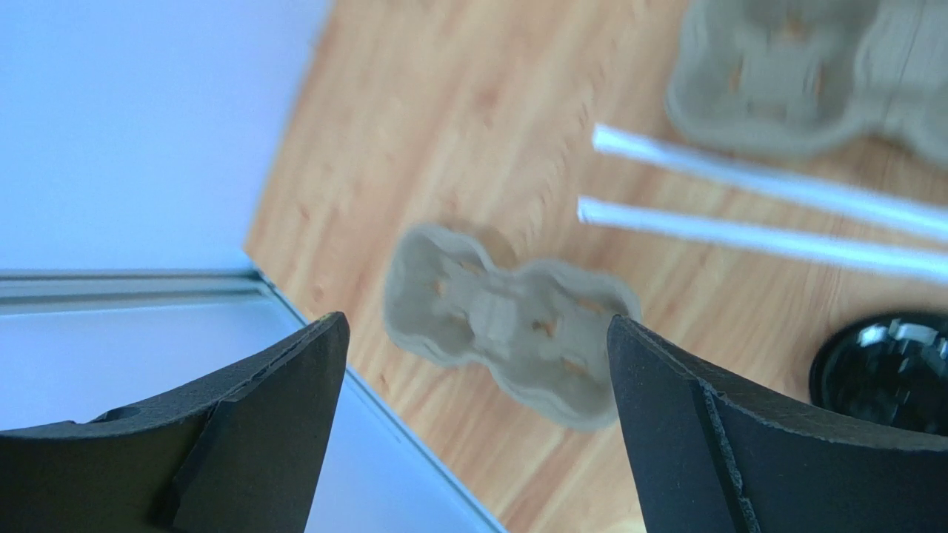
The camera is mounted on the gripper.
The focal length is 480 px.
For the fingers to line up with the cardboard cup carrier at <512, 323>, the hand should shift 2.3 centimetres to the right.
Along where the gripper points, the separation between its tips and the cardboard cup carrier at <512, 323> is 11.0 centimetres.
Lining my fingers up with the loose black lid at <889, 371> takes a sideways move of 21.3 centimetres to the right.
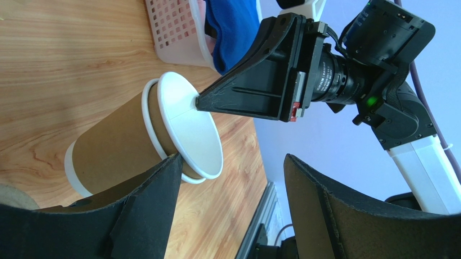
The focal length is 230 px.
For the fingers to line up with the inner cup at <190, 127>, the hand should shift 3.5 centimetres to the left.
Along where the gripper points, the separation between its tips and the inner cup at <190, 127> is 4.3 centimetres.
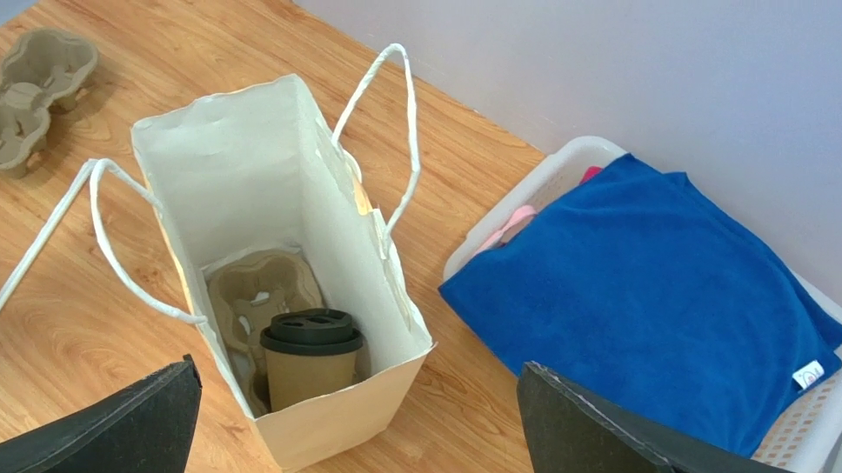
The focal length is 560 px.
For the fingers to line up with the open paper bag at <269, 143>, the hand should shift 7.1 centimetres to the left.
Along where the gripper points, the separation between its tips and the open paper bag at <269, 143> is 29.1 centimetres.
